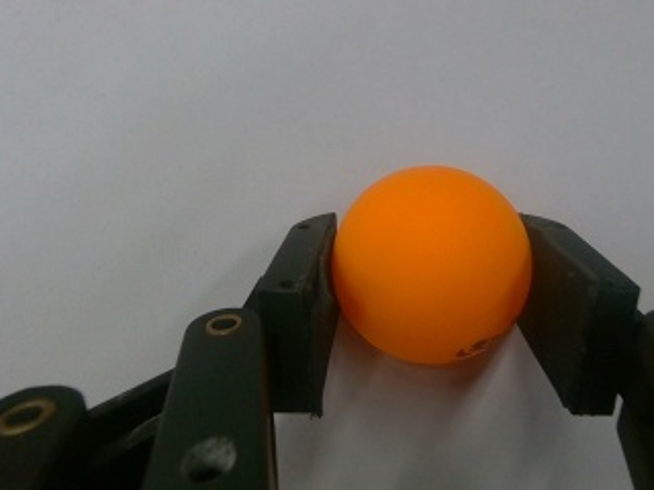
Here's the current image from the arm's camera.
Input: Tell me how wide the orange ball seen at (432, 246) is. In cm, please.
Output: A grasp on the orange ball seen at (432, 246) requires a jaw opening of about 3.9 cm.
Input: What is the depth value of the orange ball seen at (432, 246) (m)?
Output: The orange ball seen at (432, 246) sits 0.081 m from the camera.
